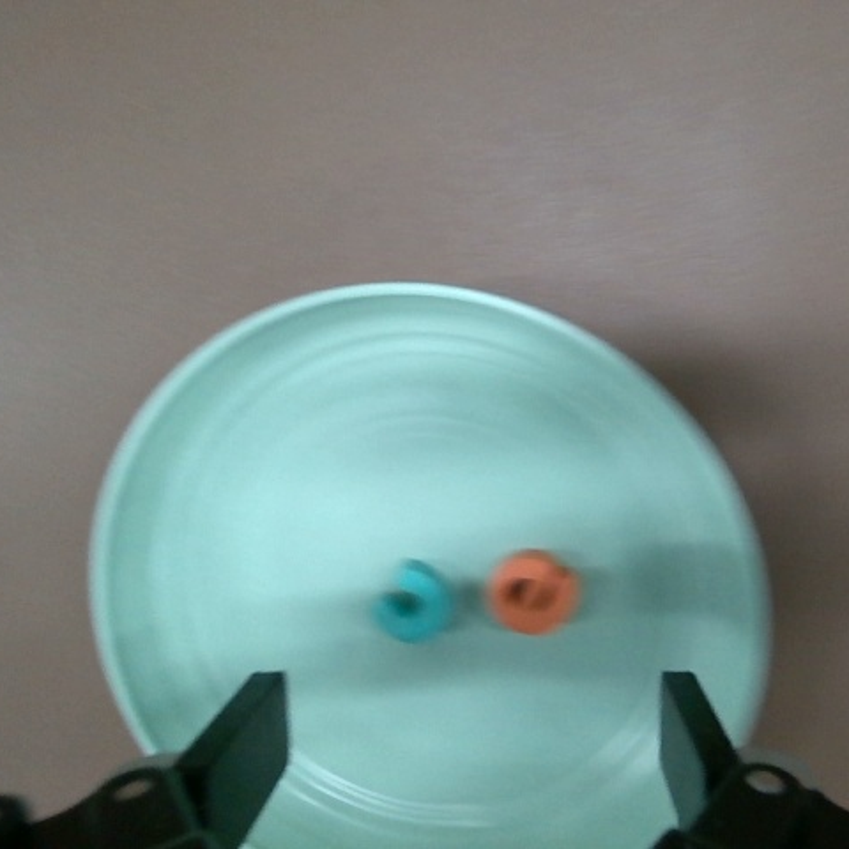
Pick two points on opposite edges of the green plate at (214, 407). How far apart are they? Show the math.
Real span: about 19.5 cm
Edges: (89, 565), (763, 565)
Span in the image = 763 - 89 = 674 px
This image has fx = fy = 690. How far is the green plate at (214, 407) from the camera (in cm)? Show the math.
Depth = focal length * real span / span in the image = 690 * 19.5 / 674 = 20.0 cm
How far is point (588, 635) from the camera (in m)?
0.21
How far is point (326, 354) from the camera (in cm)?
19.9
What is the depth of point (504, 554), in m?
0.21
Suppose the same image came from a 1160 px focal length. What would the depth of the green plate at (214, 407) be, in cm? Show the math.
Depth = focal length * real span / span in the image = 1160 * 19.5 / 674 = 33.6 cm
